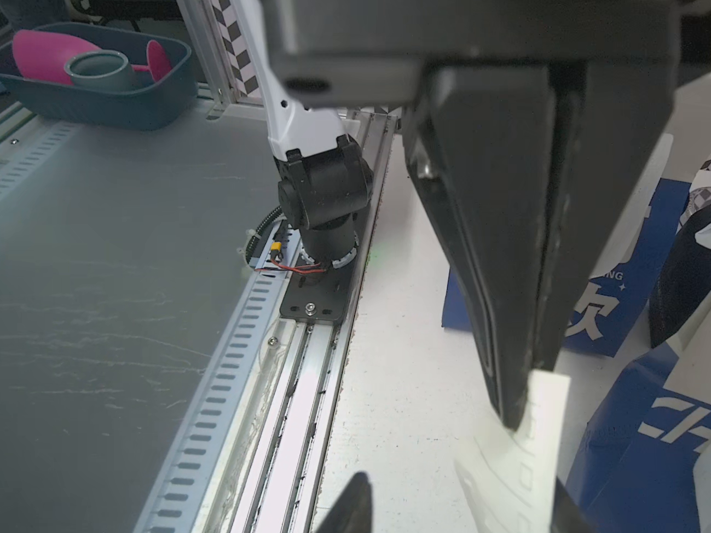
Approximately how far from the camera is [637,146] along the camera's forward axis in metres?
0.067

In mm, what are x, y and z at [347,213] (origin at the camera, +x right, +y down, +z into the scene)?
(-5, -52, 396)

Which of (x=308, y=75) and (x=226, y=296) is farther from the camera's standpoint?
(x=226, y=296)

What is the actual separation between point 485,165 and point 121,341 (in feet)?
1.502

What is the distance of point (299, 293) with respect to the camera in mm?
439

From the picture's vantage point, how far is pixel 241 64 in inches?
25.96

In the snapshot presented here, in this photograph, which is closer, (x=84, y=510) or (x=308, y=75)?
(x=308, y=75)

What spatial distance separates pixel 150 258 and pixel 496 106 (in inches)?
20.05

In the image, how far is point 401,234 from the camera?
0.502 m

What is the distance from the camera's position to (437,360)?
0.391 meters

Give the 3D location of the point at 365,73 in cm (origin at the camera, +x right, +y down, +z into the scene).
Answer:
(0.2, -3.1, 6.5)

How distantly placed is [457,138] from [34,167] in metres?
0.719

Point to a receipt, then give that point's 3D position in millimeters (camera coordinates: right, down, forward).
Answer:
[520,496], at (38, 49, 78)

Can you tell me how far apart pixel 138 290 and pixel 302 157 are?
0.832ft

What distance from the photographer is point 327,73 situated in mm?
64

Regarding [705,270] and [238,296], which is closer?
[705,270]

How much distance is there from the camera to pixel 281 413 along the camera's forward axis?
14.62 inches

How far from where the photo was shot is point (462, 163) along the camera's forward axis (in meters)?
0.067
